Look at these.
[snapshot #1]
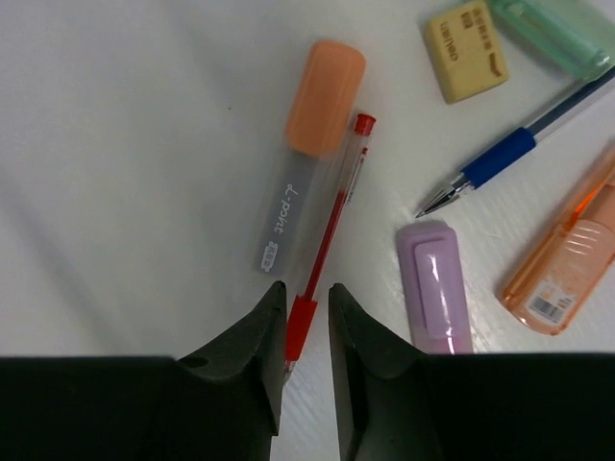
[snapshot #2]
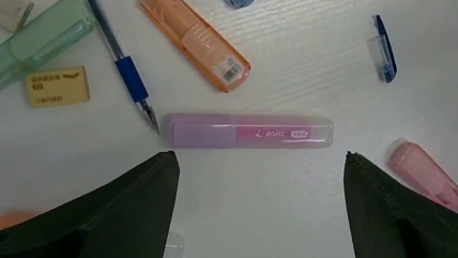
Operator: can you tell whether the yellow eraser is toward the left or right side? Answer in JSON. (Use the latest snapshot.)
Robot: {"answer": "left"}
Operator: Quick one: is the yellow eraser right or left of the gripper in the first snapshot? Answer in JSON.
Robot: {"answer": "right"}
